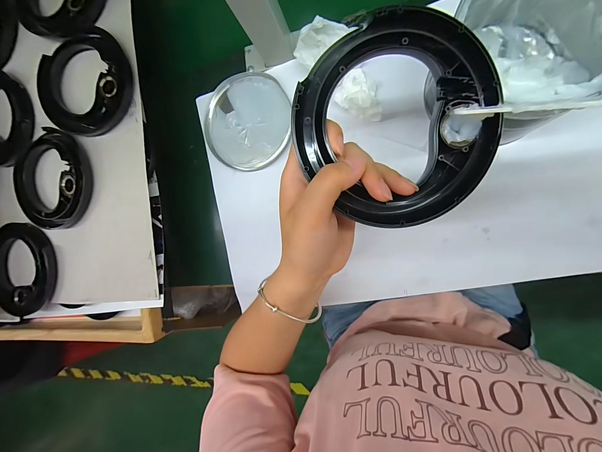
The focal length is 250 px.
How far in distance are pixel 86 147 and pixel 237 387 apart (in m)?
0.354

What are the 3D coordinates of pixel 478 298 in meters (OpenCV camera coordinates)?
(0.280, 0.113, 0.398)

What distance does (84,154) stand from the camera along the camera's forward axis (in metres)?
0.334

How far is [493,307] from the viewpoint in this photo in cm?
38.9

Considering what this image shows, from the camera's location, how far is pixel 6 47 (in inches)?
13.35

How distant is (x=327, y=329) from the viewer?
0.496 m

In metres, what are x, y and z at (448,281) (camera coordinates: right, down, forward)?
(0.172, 0.065, 0.296)

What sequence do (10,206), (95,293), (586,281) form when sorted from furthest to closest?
(586,281)
(10,206)
(95,293)

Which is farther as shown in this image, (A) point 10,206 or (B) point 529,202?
(A) point 10,206

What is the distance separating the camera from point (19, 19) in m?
0.338

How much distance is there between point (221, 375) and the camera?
0.273m

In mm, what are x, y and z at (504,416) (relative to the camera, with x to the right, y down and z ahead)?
(146, 137, 182)

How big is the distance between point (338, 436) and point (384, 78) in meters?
0.365

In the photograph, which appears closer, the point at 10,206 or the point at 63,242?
the point at 63,242

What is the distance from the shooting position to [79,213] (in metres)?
0.338

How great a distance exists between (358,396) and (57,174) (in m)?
0.439

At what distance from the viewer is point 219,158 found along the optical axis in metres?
0.371

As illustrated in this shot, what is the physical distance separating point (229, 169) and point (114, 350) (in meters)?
1.567

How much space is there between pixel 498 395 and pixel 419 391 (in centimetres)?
5.8

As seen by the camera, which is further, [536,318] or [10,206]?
[536,318]

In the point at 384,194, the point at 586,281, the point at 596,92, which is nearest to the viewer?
the point at 384,194

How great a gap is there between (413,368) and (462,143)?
7.17 inches

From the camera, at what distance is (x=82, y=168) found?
330 mm
